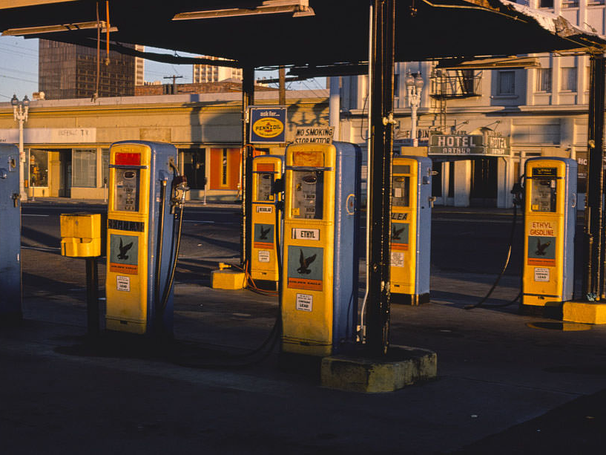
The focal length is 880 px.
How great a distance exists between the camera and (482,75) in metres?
45.2

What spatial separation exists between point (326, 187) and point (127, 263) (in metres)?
2.33

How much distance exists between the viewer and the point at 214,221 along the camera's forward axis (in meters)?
29.4

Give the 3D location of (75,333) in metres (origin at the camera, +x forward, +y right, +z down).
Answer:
(9.40, -2.43, 1.13)

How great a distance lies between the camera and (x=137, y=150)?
8.42m

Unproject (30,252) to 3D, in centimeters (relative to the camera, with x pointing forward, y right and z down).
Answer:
(1991, -616, 57)

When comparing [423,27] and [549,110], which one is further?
[549,110]

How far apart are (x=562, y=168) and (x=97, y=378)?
21.7ft

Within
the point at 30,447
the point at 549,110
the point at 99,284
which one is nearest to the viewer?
the point at 30,447

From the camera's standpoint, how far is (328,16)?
10.6 m

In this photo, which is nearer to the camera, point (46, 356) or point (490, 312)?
point (46, 356)

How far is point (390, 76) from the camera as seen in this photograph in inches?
277

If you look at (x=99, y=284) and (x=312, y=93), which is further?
(x=312, y=93)

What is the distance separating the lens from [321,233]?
7571 millimetres

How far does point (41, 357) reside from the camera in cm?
809

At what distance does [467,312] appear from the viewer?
1172cm

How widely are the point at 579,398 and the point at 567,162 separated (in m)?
5.05

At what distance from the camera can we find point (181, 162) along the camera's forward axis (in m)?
52.8

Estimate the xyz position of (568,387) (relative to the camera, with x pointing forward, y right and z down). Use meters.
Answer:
(7.22, 2.17, 1.31)

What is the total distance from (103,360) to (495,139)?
120ft

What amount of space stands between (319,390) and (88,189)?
4939 centimetres

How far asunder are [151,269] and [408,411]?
10.6 feet

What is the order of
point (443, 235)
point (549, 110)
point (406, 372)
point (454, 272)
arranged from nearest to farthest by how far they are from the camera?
1. point (406, 372)
2. point (454, 272)
3. point (443, 235)
4. point (549, 110)
